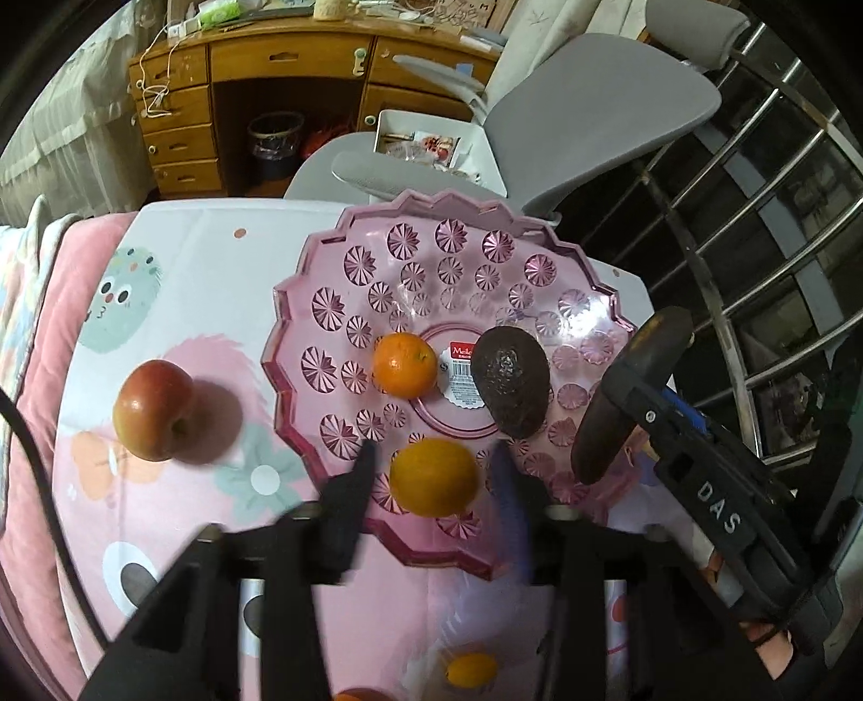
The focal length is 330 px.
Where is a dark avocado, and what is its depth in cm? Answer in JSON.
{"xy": [507, 361], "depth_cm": 22.0}
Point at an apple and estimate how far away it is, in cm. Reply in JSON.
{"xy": [154, 407], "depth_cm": 14.3}
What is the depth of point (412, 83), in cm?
67.6
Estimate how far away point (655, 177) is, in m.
0.475
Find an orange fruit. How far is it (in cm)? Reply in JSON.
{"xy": [405, 361], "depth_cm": 21.6}
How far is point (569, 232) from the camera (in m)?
0.789
